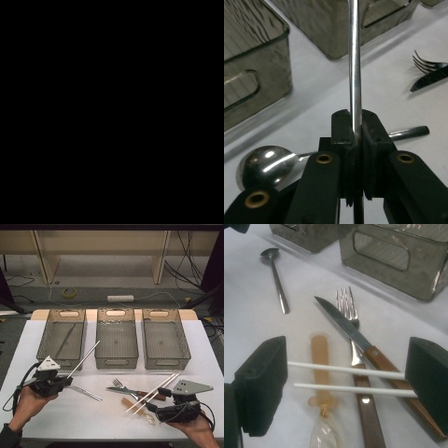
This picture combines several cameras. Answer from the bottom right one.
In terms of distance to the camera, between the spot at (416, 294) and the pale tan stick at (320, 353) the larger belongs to the spot at (416, 294).
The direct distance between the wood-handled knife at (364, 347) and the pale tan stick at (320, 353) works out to 4.6cm.
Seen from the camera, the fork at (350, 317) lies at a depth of 24.6cm.
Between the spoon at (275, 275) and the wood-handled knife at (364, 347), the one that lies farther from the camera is the spoon.
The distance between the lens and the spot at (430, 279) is 22.5cm.
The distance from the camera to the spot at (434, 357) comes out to 8.0cm.
